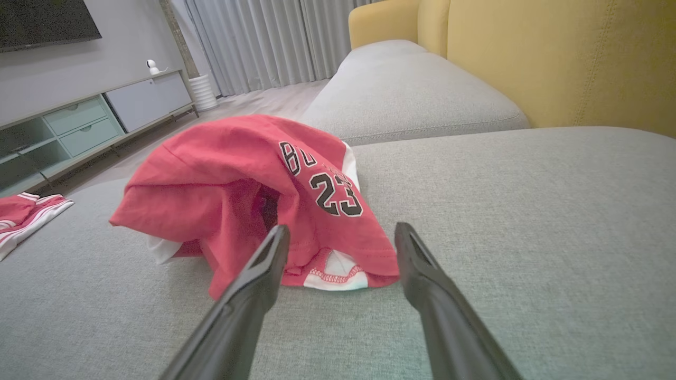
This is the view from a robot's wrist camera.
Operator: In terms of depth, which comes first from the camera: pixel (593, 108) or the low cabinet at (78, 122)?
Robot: Pretty sure it's pixel (593, 108).
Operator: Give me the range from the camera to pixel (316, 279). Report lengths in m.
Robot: 0.192 m.
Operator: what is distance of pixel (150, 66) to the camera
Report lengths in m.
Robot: Looks like 2.438 m.
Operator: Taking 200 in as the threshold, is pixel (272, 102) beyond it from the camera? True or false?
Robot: false
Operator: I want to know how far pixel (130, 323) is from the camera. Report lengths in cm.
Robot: The camera is 19.6 cm from pixel (130, 323).
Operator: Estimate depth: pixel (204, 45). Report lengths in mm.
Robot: The depth is 3377 mm.
